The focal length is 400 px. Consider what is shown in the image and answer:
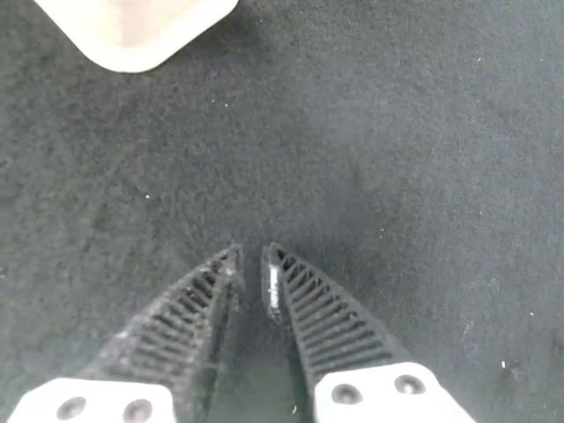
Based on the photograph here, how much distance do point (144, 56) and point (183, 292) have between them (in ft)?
0.307

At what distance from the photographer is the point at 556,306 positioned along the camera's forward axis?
0.675 feet

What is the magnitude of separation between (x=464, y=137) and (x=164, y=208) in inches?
5.90

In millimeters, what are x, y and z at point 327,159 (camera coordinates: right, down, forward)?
(22, -19, 171)

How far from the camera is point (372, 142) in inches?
7.12

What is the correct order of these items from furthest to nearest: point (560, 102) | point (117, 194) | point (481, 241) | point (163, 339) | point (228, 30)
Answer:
point (560, 102) → point (481, 241) → point (228, 30) → point (117, 194) → point (163, 339)

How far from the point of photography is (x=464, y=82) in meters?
0.206

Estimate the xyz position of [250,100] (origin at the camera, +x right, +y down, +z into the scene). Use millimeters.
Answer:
(-11, -43, 163)

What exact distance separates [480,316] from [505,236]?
4.3 cm

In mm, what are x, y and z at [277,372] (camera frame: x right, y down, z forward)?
(0, 61, 147)

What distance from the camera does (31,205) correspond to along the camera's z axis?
0.131 metres

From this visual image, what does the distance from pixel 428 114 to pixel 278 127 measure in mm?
79

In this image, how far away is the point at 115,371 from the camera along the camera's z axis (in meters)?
0.080

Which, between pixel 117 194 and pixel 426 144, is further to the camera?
pixel 426 144

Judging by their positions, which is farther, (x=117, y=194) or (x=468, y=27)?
(x=468, y=27)

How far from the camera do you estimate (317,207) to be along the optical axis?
0.167m

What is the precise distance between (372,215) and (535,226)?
0.323 ft

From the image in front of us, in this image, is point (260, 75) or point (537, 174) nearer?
point (260, 75)

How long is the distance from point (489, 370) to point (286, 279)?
0.425 feet

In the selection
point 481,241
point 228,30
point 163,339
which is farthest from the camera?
point 481,241

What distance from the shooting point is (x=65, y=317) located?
129 millimetres

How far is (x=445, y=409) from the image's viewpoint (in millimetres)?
75

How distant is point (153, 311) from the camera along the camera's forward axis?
97mm
